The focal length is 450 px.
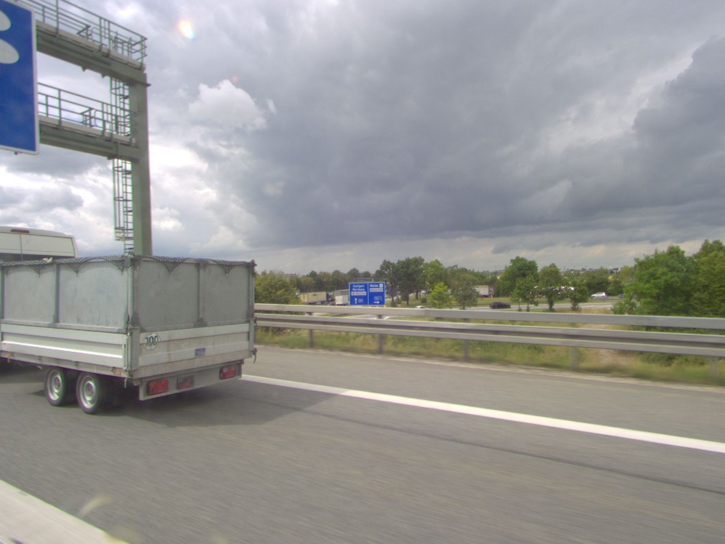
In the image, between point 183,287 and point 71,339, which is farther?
point 71,339

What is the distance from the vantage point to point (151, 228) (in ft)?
58.1

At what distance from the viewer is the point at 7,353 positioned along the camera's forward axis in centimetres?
728

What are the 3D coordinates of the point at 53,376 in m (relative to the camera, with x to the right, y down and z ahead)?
(-5.11, 1.66, 7.67)

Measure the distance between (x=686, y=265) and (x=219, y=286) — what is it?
5179 centimetres

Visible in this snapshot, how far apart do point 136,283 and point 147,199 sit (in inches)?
563

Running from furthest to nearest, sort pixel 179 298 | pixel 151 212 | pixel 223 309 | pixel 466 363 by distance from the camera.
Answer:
1. pixel 151 212
2. pixel 466 363
3. pixel 223 309
4. pixel 179 298

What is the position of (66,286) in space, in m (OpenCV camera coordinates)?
(-3.54, 0.17, 5.54)

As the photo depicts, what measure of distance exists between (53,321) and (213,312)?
7.40ft

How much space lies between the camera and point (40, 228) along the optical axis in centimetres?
775

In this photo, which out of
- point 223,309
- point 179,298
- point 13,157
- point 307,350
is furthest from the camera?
point 13,157

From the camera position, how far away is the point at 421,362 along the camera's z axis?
884 cm

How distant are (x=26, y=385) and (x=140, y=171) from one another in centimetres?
1238

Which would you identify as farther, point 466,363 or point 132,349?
point 466,363

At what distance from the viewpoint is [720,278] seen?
42.5 metres

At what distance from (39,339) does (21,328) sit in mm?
479

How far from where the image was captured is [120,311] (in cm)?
493

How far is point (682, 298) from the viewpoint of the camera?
146 ft

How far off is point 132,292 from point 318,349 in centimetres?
621

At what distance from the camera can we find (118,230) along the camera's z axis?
59.5 ft

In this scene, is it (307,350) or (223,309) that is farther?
(307,350)

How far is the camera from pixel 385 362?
8629mm

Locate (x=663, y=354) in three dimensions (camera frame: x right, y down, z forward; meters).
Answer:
(4.64, 1.22, 6.73)
